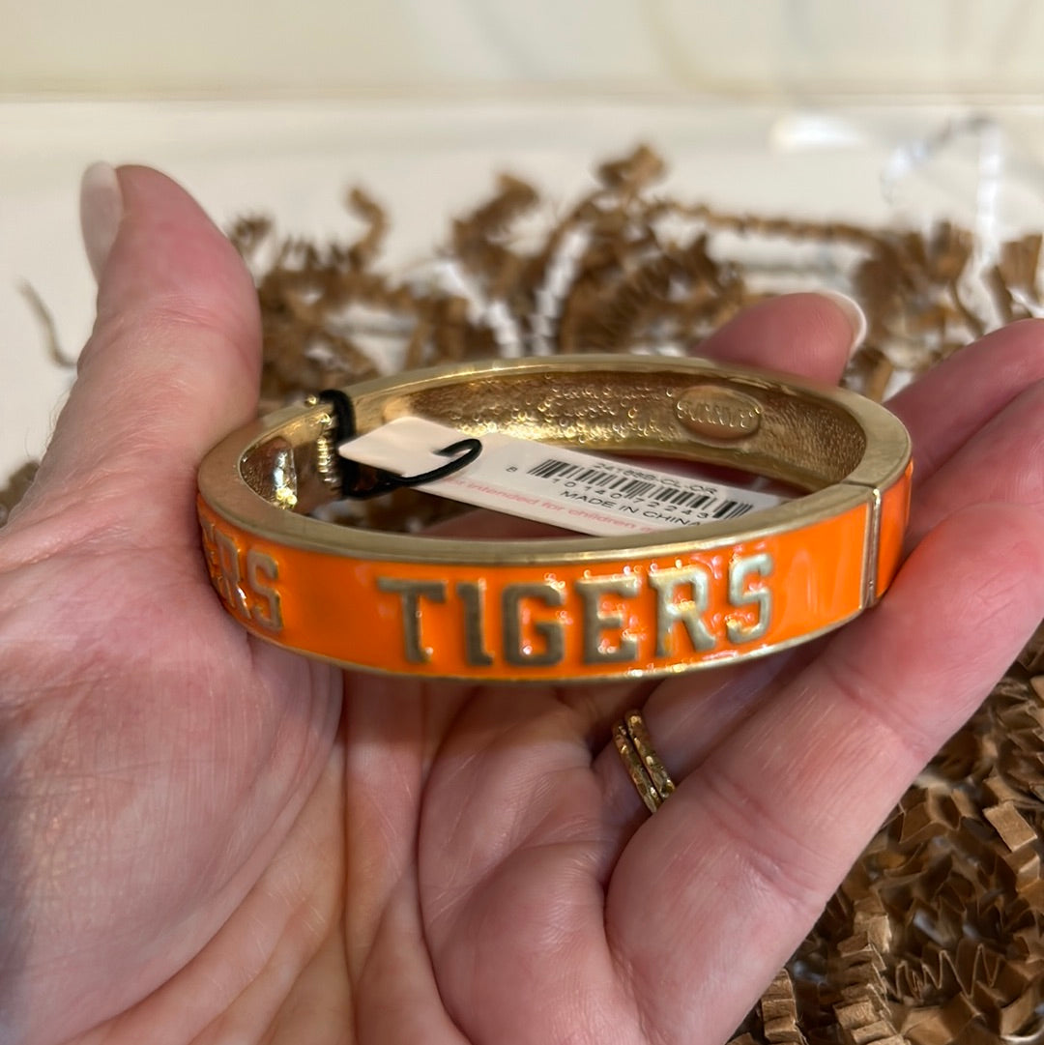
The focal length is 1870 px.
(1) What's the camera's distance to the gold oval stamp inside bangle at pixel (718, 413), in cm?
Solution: 20.9 cm
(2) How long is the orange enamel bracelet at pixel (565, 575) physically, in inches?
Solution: 2.4 in
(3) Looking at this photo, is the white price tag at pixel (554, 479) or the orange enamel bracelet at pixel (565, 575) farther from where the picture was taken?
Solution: the white price tag
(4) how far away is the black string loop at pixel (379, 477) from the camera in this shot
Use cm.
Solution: 20.2 cm
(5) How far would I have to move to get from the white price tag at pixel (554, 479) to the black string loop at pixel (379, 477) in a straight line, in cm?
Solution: 2.1 cm
